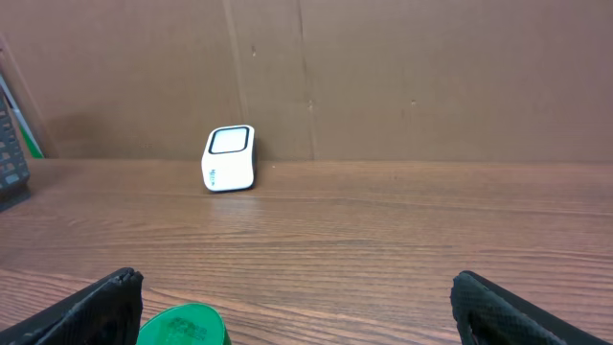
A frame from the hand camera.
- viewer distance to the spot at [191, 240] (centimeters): 44
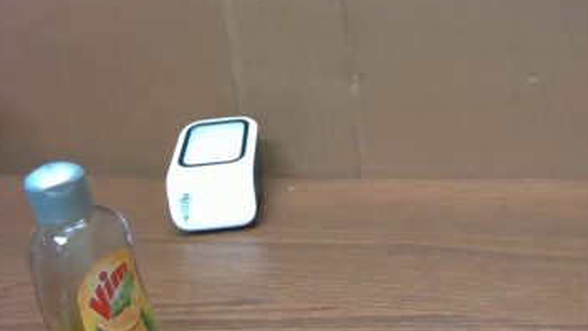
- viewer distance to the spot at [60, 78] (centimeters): 76
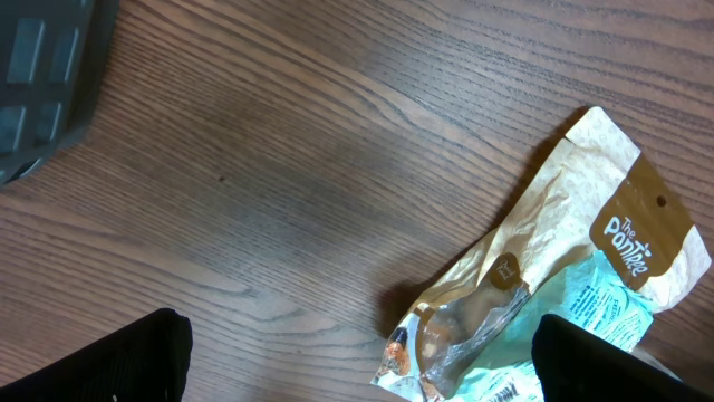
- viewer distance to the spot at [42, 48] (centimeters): 16
